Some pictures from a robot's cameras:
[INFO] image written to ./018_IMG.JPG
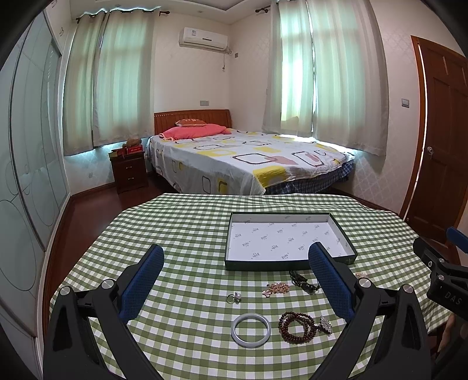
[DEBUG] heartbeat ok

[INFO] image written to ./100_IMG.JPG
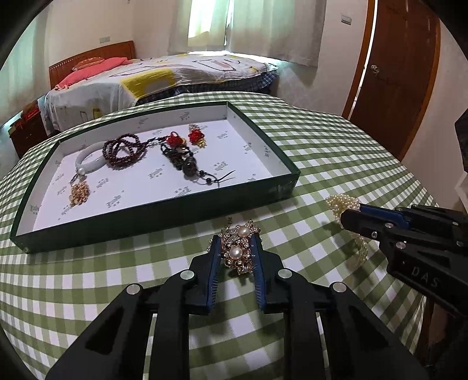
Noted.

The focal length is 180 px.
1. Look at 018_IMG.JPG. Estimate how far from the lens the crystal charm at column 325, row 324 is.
23.3 cm
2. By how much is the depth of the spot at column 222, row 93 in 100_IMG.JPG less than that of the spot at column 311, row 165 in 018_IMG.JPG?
68.0 cm
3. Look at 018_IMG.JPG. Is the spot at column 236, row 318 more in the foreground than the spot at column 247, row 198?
yes
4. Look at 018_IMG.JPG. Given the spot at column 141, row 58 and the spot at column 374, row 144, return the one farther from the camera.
the spot at column 141, row 58
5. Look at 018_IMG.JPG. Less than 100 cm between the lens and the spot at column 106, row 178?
no
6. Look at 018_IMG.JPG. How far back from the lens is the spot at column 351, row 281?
6.8 cm
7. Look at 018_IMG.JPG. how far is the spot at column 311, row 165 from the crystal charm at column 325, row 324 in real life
109.0 cm
